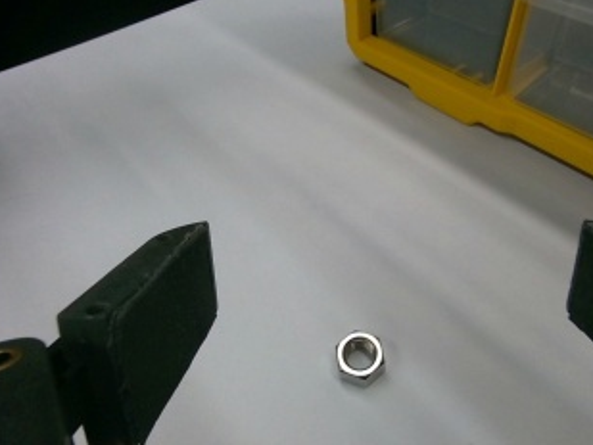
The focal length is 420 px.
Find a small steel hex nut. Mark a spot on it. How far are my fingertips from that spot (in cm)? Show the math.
Where the fingertips would meet: at (386, 239), depth: about 11.2 cm
Small steel hex nut: at (359, 342), depth: about 19.2 cm
Ahead = object depth - fingertip depth = 19.2 - 11.2 = 8.0 cm
Right of the fingertips: about -0.6 cm
Down from the fingertips: about 5.2 cm
Total distance = sqrt(ahead^2 + right^2 + down^2) = sqrt(8.0^2 + (-0.6)^2 + 5.2^2) = 9.6 cm
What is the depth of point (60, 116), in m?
0.325
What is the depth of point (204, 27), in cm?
41.1
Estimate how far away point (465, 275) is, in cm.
21.7
